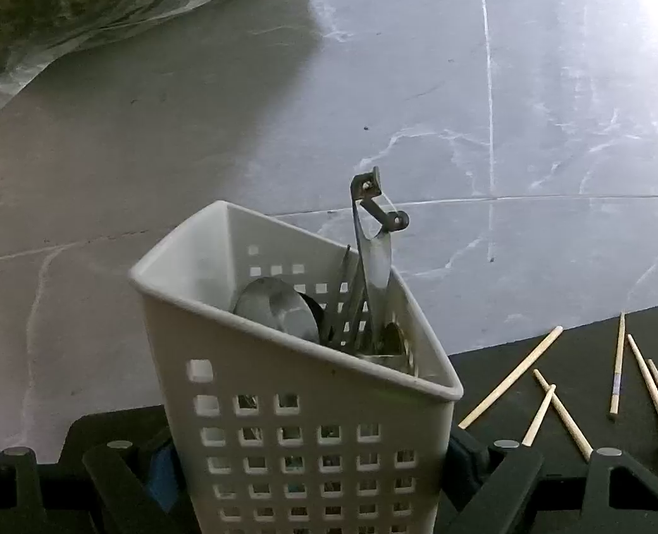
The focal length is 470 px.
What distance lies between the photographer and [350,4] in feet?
1.07

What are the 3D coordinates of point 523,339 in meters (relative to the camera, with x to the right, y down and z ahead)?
(0.198, 0.071, 0.447)

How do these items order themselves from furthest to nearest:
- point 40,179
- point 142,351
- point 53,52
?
point 142,351 → point 40,179 → point 53,52

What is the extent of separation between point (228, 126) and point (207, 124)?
1.5 centimetres

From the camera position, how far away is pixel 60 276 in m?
0.32

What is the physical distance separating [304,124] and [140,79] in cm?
12.6

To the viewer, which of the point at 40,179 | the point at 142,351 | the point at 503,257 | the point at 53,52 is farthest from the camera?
the point at 503,257

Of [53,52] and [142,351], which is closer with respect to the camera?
[53,52]

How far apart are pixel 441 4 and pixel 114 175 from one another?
0.963ft

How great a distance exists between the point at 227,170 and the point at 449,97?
0.622 ft

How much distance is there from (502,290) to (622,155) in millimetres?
214

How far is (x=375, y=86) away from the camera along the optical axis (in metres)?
0.35

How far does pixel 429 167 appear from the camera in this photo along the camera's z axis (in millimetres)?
377

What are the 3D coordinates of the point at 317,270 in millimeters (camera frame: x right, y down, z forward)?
(-5, 1, 197)

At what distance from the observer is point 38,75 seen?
27.9 centimetres

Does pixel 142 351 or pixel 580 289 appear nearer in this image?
pixel 142 351

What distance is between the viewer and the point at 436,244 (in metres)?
0.40

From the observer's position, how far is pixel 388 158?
36.7 cm

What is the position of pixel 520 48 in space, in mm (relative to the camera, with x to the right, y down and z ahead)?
(173, -201, 373)

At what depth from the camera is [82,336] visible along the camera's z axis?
1.102 feet

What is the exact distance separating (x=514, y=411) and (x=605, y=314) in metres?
0.24

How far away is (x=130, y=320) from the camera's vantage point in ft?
1.13
